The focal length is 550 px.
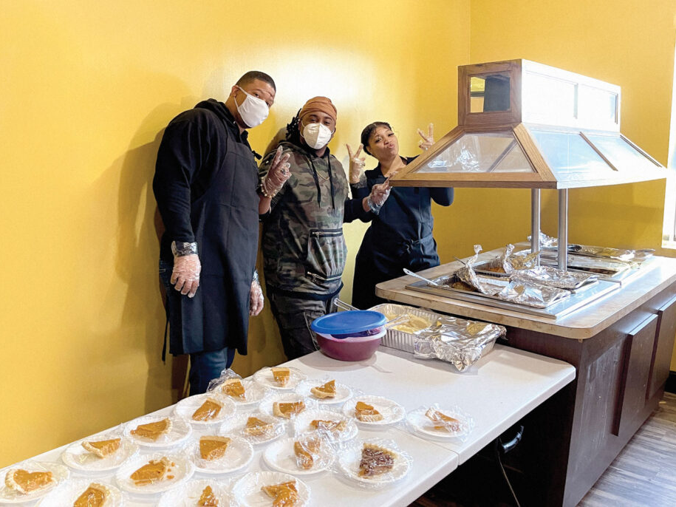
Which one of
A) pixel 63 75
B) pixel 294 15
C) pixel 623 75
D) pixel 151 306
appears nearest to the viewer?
pixel 63 75

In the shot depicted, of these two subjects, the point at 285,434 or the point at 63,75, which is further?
the point at 63,75

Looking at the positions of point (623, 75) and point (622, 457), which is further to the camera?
point (623, 75)

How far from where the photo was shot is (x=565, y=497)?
193 centimetres

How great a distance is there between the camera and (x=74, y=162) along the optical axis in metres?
1.90

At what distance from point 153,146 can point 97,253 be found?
1.52 feet

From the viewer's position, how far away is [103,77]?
194 cm

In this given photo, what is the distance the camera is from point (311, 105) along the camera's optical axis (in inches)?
93.1

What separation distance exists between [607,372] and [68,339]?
198 cm

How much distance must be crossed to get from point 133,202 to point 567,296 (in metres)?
1.69

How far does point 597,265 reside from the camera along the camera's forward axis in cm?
258

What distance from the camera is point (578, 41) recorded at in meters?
3.32

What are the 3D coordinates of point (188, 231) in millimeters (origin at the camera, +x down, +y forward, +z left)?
(-74, 1876, 510)

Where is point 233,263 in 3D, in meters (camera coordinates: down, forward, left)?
(0.04, 2.06, 0.39)

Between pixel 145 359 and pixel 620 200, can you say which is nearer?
pixel 145 359

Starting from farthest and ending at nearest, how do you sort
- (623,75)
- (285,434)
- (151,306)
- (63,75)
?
(623,75)
(151,306)
(63,75)
(285,434)

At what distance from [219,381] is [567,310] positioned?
1.20 m

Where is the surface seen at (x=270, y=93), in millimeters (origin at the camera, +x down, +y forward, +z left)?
(-627, 2147, 263)

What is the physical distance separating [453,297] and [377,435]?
2.95ft

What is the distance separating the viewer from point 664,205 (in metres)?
3.12

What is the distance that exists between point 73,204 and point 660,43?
3114 millimetres

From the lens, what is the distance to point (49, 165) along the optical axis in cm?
183

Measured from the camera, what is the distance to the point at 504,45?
3654mm
